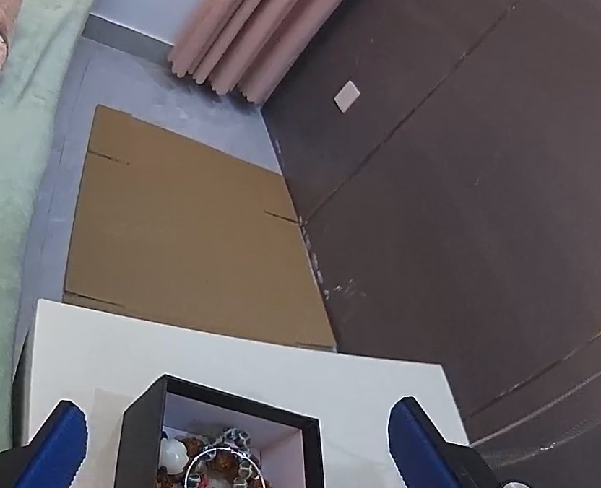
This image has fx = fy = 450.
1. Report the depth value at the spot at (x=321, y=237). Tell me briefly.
Looking through the camera, the spot at (x=321, y=237) is about 133.1 cm away.
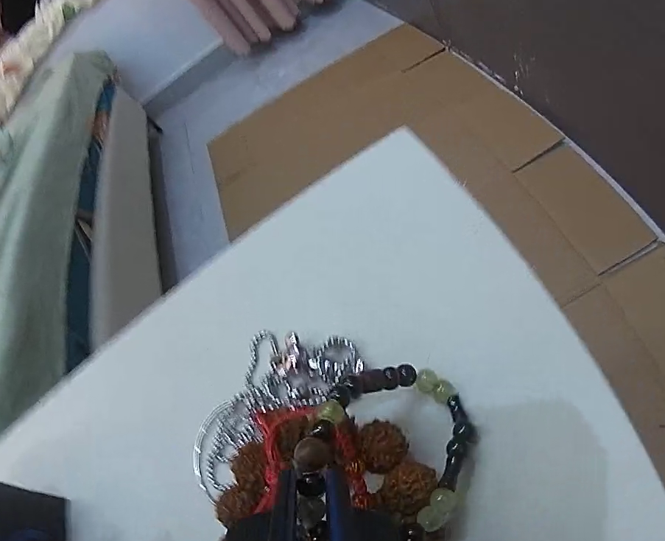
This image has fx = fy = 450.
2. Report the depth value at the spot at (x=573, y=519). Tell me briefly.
Looking through the camera, the spot at (x=573, y=519) is about 11.2 cm away.
